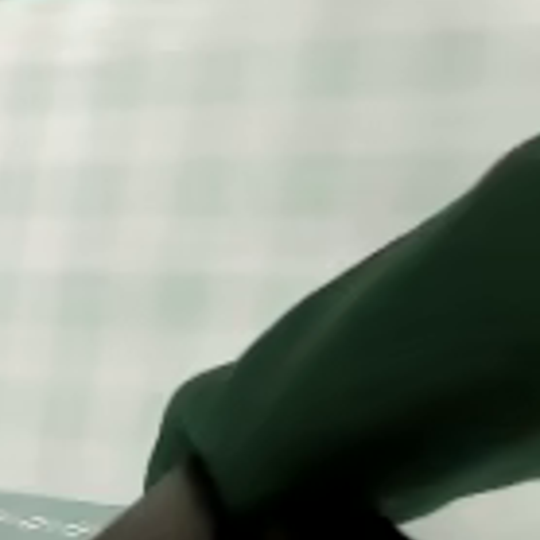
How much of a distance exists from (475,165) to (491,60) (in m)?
0.067

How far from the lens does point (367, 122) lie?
1.911ft

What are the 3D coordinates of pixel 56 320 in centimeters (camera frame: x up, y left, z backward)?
(-3.7, 15.6, -64.5)

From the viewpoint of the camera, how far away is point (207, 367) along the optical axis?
59.5cm

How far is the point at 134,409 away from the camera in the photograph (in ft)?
1.991

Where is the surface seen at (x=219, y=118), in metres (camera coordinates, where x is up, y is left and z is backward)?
(0.106, 0.035, -0.624)

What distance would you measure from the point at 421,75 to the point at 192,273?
20.0cm

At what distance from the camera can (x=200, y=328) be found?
23.70 inches

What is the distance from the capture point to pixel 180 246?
617mm

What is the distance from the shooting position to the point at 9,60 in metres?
0.706

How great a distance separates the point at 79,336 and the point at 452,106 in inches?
11.84

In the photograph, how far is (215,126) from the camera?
624 millimetres

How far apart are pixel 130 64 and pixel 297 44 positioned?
0.132 meters

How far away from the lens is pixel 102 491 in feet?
1.980

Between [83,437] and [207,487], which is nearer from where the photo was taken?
[207,487]

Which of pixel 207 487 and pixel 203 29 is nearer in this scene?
pixel 207 487

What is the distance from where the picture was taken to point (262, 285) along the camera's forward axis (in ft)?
1.936

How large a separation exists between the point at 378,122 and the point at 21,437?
336 mm

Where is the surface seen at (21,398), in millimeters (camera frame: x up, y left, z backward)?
(-94, 182, -644)

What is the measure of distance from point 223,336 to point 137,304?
0.231 feet

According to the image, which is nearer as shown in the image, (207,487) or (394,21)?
(207,487)
